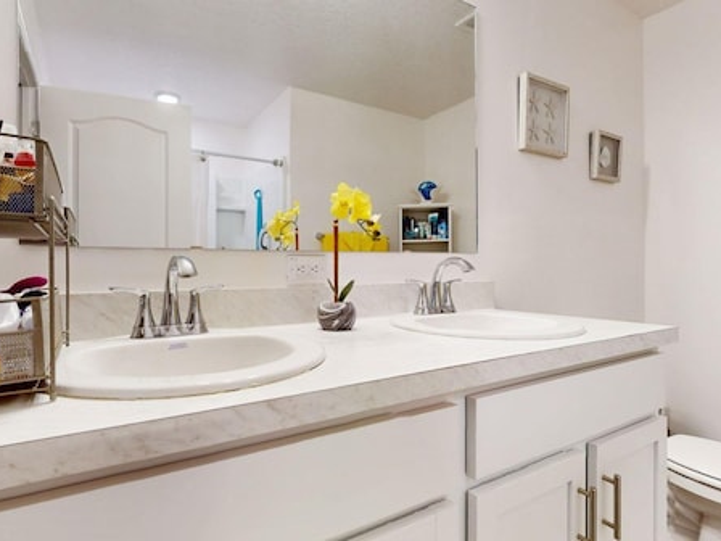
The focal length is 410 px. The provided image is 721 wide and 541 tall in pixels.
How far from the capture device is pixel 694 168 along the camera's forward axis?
1896mm

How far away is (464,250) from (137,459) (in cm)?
120

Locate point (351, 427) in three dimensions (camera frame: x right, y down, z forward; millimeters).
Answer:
(-14, 208, 539)

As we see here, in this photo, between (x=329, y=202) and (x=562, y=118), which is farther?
(x=562, y=118)

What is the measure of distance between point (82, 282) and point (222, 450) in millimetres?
595

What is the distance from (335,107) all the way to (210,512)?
3.41 feet

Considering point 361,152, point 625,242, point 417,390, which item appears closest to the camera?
point 417,390

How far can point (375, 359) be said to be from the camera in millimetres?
671

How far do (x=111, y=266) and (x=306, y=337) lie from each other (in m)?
0.46

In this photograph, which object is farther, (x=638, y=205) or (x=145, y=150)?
(x=638, y=205)

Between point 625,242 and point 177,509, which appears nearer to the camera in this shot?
point 177,509

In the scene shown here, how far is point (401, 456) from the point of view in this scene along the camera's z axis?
579 mm

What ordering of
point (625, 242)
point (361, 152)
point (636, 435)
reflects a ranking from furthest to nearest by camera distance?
1. point (625, 242)
2. point (361, 152)
3. point (636, 435)

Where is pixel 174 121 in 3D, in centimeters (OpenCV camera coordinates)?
(-44, -35, 92)

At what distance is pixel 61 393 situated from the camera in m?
0.45

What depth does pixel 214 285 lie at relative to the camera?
0.95 meters

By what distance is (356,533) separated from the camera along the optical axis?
541 mm

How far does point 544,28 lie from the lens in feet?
5.38

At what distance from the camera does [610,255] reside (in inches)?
75.4

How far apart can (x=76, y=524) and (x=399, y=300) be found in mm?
966

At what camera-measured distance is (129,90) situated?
0.85 m

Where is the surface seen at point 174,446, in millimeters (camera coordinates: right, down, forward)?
(-192, 181, 400)

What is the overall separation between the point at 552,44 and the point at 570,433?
1512mm
